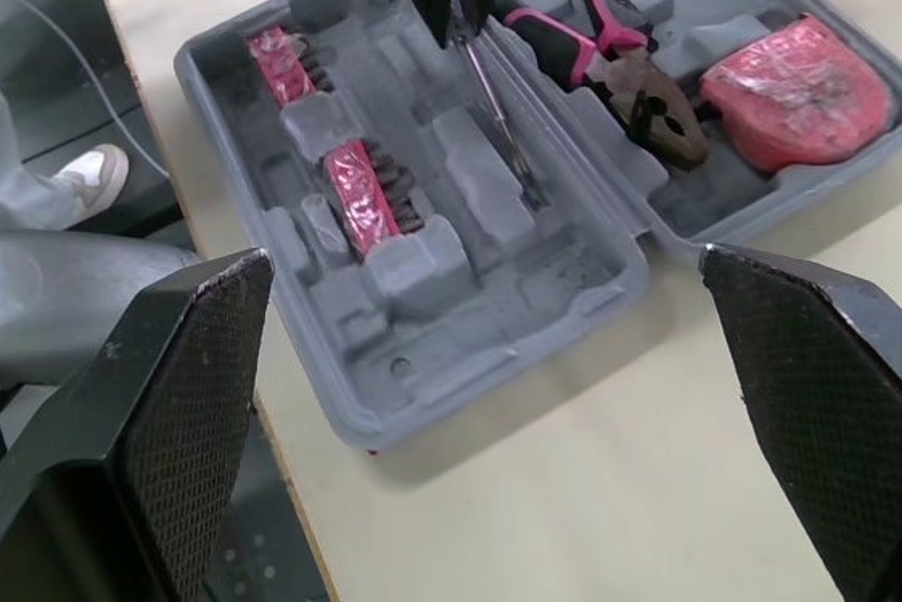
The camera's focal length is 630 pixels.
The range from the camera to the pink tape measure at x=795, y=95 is 22.9 centimetres.
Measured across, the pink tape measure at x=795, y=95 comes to 6.0 centimetres.
